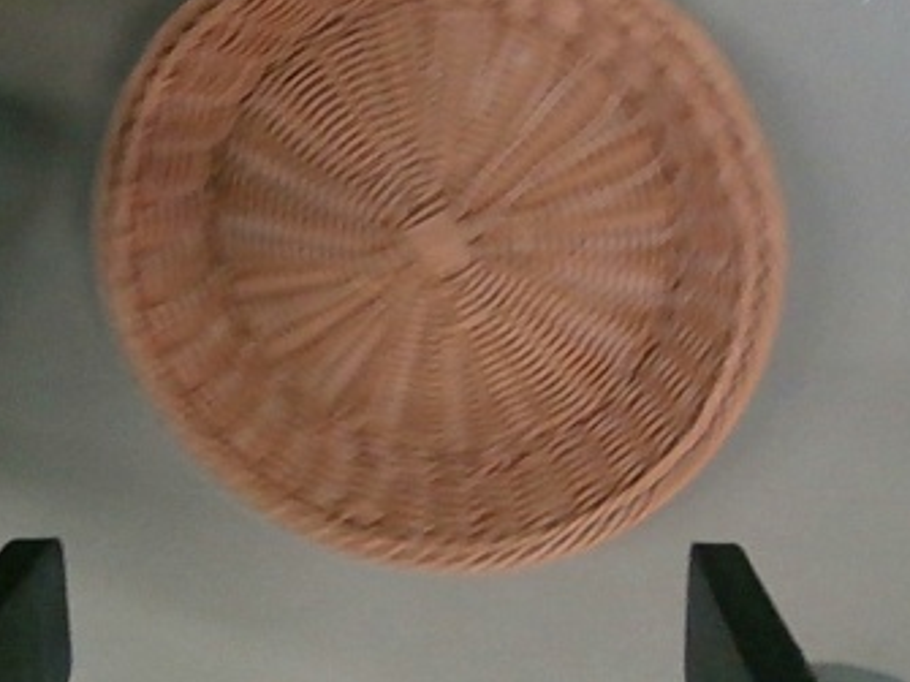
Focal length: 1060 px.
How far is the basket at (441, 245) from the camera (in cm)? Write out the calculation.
Actual size: about 29.1 cm
Edge pixels: (99, 240), (783, 240)
Size in the image = 783 - 99 = 684 px
Depth = focal length * actual size / size in the image = 1060 * 29.1 / 684 = 45.1 cm
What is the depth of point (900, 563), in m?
0.512
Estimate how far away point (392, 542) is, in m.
0.486
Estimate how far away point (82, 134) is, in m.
0.509
